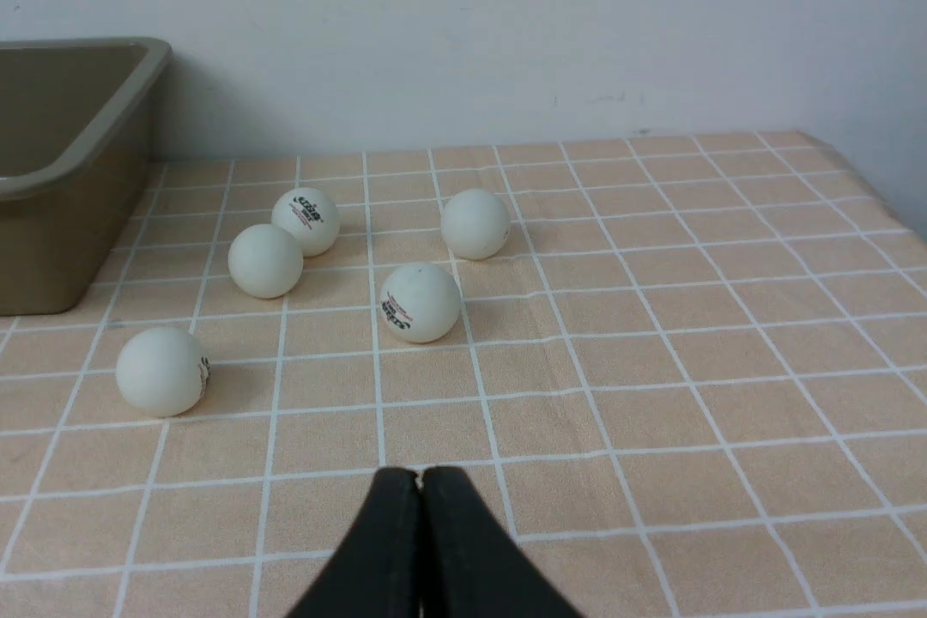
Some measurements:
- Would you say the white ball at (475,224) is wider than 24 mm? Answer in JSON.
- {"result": true}
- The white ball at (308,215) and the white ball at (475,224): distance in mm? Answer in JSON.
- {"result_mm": 93}
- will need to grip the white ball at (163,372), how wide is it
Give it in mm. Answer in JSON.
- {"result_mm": 39}
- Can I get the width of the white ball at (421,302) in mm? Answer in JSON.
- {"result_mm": 39}
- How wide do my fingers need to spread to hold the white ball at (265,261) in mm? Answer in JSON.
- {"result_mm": 39}
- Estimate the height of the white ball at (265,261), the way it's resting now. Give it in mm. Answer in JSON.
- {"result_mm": 37}
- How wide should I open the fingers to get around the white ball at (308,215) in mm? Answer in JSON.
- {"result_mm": 38}
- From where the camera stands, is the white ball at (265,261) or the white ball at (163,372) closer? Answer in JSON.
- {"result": "white ball at (163,372)"}
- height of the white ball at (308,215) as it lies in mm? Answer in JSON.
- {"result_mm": 39}
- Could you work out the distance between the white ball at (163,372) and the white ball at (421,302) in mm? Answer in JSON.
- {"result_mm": 120}
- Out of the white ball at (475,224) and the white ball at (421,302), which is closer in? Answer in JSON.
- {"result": "white ball at (421,302)"}
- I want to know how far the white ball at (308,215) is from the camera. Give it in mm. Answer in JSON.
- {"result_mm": 433}
